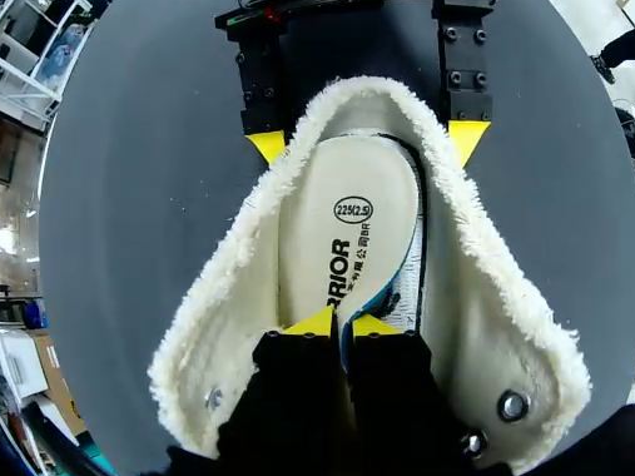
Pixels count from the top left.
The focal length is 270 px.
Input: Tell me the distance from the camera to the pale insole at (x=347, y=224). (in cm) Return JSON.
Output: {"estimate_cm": 10}
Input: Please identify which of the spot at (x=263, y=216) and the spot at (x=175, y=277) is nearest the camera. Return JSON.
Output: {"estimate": "spot at (x=263, y=216)"}
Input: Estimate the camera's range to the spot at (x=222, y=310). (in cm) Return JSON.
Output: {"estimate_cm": 7}
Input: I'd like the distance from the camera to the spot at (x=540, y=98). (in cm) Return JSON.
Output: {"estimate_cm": 12}
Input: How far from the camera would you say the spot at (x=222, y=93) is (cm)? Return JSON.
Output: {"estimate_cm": 16}
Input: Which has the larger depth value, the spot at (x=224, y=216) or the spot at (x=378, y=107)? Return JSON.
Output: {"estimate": "spot at (x=224, y=216)"}
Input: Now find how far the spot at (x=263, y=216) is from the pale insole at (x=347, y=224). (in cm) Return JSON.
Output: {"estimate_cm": 3}
